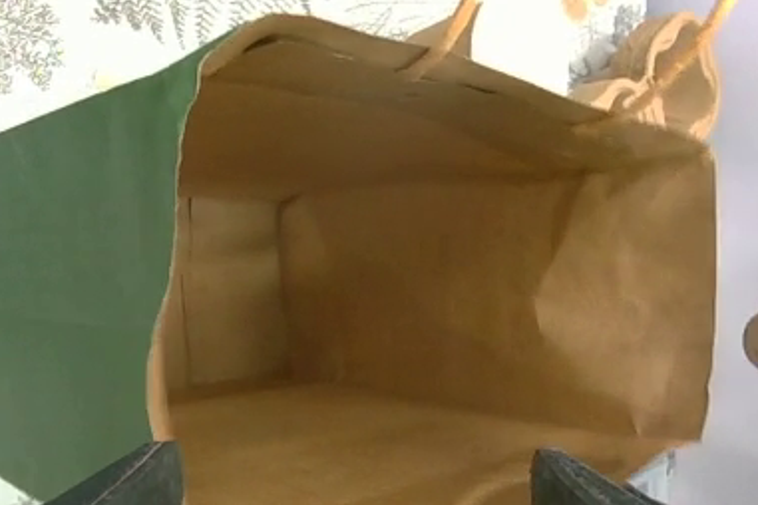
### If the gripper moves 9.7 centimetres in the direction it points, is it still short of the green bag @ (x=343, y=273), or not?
yes

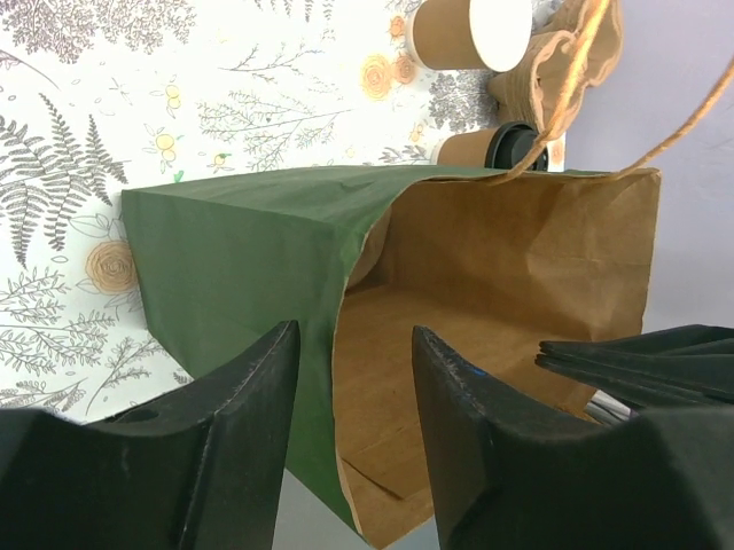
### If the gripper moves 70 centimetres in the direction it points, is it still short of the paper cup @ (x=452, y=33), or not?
no

